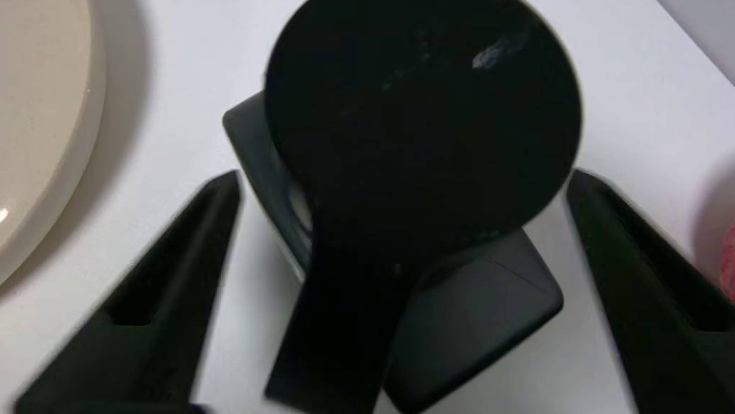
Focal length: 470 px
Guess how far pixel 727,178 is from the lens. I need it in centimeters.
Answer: 22.1 cm.
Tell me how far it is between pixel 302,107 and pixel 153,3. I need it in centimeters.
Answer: 19.0 cm.
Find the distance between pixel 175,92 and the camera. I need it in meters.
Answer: 0.204 m.
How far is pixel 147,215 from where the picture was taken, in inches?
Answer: 7.4 in.
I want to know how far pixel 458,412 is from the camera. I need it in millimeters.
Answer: 177 mm.
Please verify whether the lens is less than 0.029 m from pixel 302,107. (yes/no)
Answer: No.
